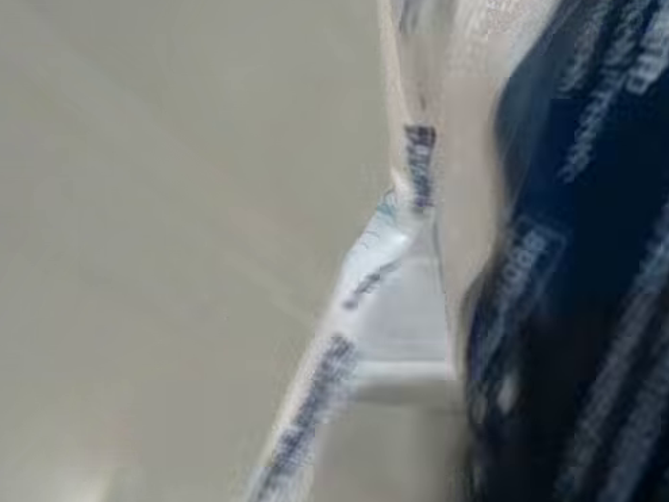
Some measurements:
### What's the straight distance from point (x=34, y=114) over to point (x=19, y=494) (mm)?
Just about 128 mm.

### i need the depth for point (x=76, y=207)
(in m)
Point (x=76, y=207) sits about 0.290 m away.

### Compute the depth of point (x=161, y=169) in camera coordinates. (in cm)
The depth is 28.2 cm.

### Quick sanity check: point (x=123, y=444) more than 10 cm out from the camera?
yep

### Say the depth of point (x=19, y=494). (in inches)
It's about 10.1 in away.

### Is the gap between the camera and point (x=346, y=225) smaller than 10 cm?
nope

